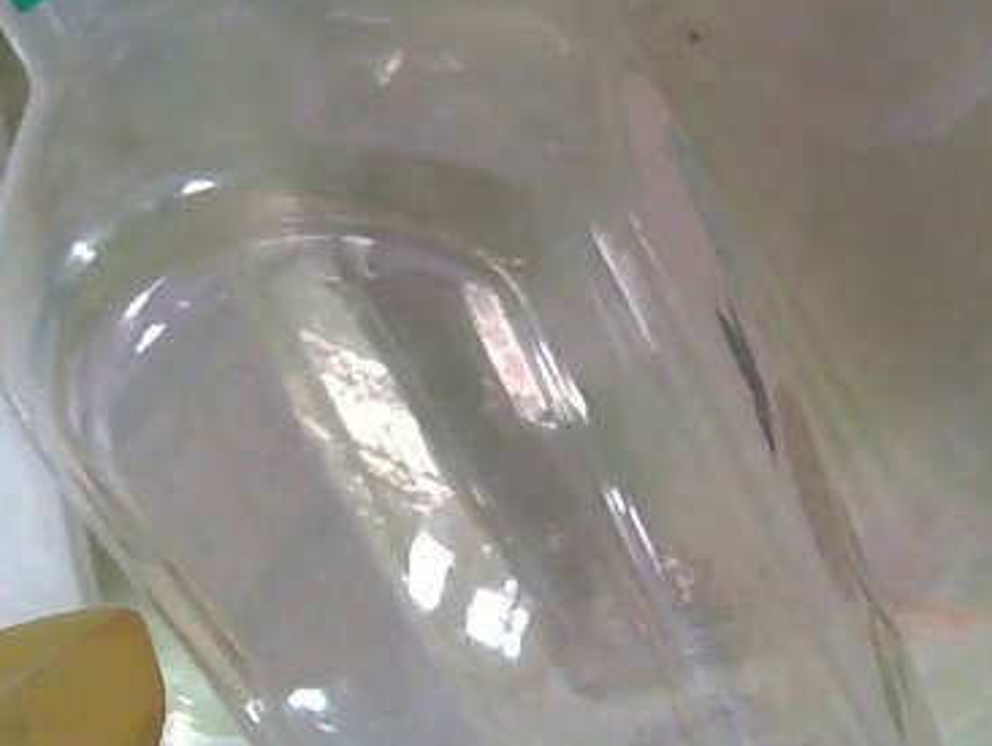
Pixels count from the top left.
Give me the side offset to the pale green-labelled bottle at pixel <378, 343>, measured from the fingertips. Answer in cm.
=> 2.1 centimetres left
